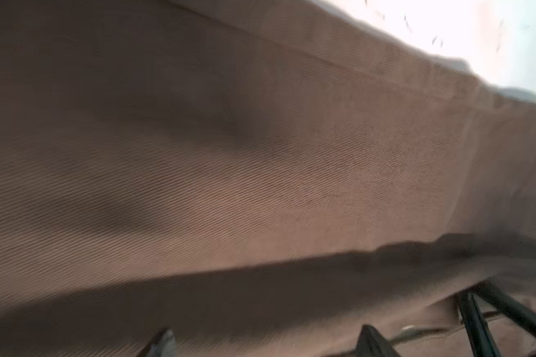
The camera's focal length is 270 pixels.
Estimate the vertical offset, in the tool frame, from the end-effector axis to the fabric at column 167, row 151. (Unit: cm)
Go 4.6 centimeters up.

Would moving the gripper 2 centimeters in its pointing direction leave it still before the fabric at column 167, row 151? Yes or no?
Yes

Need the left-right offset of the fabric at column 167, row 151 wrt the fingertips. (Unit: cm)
I'd say 3.9 centimeters to the left.

